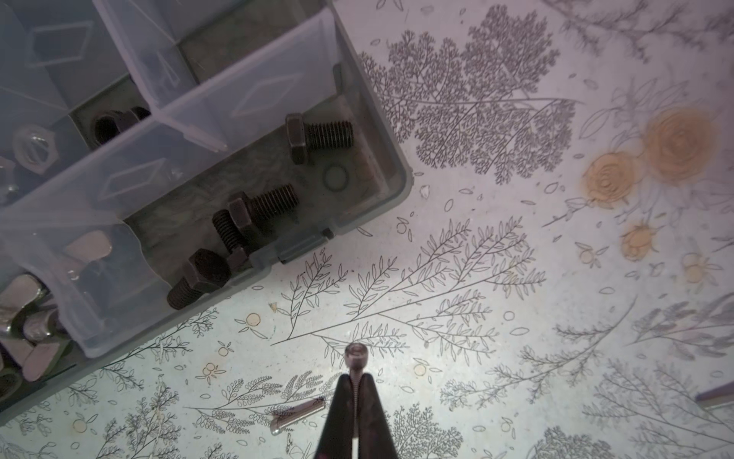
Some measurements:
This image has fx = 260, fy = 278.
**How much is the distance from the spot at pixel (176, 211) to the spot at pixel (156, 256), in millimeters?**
It comes to 27 millimeters.

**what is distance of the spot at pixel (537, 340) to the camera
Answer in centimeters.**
The camera is 15.2 centimeters from the spot at pixel (537, 340).

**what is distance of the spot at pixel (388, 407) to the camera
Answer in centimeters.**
The camera is 15.7 centimeters from the spot at pixel (388, 407).

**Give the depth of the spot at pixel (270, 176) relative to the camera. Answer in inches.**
Looks like 5.7 inches.

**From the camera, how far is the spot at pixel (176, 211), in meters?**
The depth is 0.146 meters.

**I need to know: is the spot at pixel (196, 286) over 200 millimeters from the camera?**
No.

